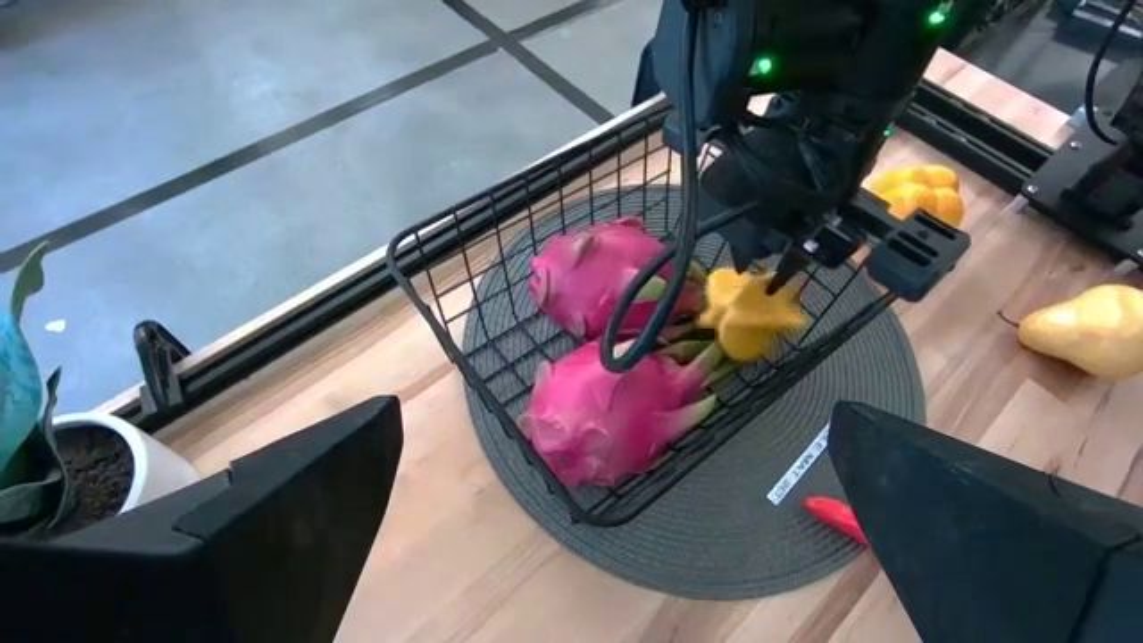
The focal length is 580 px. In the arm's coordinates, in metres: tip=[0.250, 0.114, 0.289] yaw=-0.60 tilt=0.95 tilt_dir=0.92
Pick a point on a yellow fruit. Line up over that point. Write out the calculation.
Yellow fruit: at (750, 309)
Going straight down, the gripper lands at: (564, 629)
Gap right in the image ~ 0.128 m
Gap up in the image ~ 0.195 m
Image right, in the arm's axes = (cos(yaw), sin(yaw)) = (cos(-0.60), sin(-0.60)) = (0.825, -0.565)
Image up, in the arm's axes = (-sin(yaw), cos(yaw)) = (0.565, 0.825)
Move = gap right * image right + gap up * image up = 0.128 * (0.825, -0.565) + 0.195 * (0.565, 0.825) = (0.216, 0.089) m
New position = tip + move = (0.250, 0.114) + (0.216, 0.089) = (0.466, 0.203) m
Length of the move = sqrt(0.216**2 + 0.089**2) = 0.234 m
Already lined up (within 0.02 m)? 0.234 >= 0.02, so no
